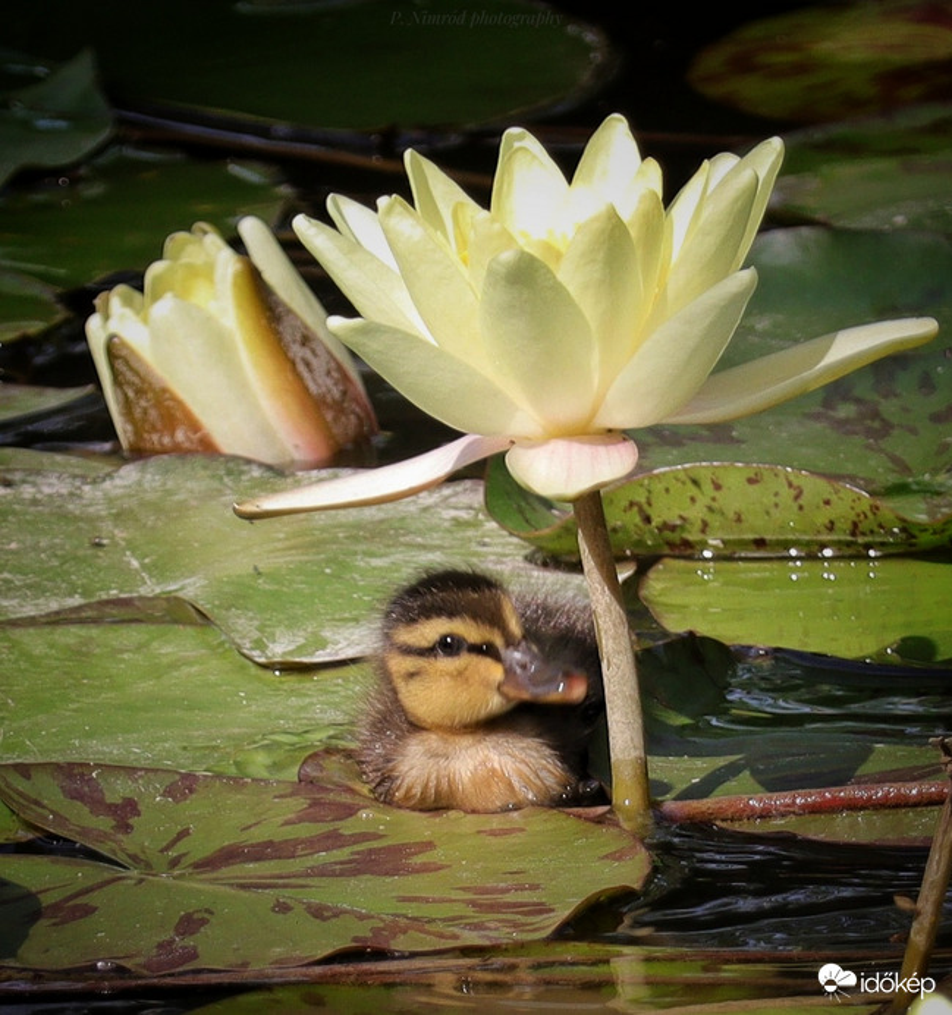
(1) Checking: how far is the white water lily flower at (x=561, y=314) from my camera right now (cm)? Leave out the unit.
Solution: 34.3
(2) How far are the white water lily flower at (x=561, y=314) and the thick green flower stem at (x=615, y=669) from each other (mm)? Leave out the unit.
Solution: 66
